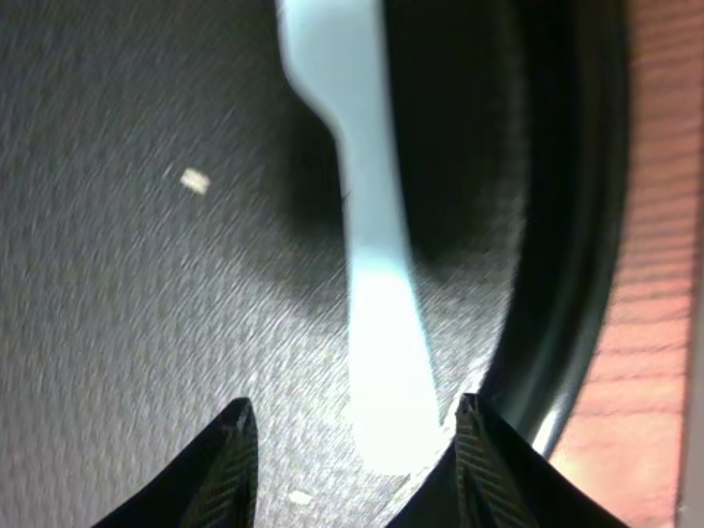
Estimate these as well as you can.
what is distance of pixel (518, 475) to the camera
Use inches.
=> 2.5 in
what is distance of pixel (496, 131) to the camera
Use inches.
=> 4.5 in
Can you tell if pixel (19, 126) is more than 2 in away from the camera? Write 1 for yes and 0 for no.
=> 1
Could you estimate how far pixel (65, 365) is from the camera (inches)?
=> 5.5 in
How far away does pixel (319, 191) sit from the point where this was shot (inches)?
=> 4.7 in
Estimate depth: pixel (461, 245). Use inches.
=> 4.8 in
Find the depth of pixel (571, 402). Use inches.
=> 5.2 in
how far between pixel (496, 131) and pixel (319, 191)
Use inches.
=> 1.8 in
